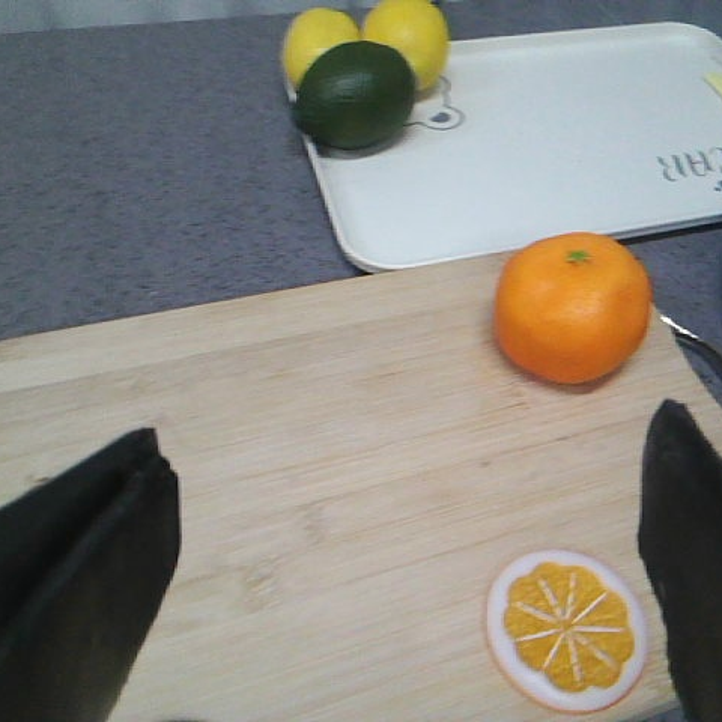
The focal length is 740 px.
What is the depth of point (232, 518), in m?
0.294
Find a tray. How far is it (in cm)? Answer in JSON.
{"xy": [545, 134], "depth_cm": 54.1}
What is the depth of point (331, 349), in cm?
36.1
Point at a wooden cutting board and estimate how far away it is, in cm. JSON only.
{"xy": [369, 462], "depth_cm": 31.7}
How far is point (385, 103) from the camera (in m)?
0.480
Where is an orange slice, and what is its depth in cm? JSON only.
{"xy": [566, 623], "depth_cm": 26.9}
